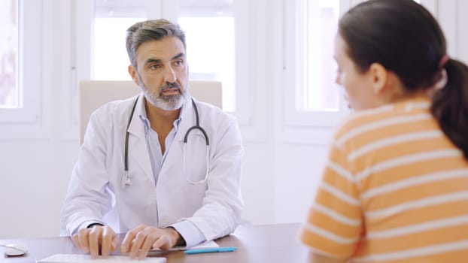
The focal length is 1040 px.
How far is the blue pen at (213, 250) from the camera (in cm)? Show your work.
Opposite edges: (183, 251), (236, 248)
Physical size across the line of sight ≈ 13.5 cm
Size in pixels = sqrt((236 - 183)^2 + (251 - 248)^2) = 53 px
Depth = focal length * physical size / size in pixels = 1040 * 13.5 / 53 = 264.9 cm
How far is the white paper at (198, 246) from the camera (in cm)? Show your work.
Opposite edges: (170, 249), (219, 245)
Physical size across the line of sight ≈ 12.7 cm
Size in pixels = sqrt((219 - 170)^2 + (249 - 245)^2) = 49 px
Depth = focal length * physical size / size in pixels = 1040 * 12.7 / 49 = 269.6 cm
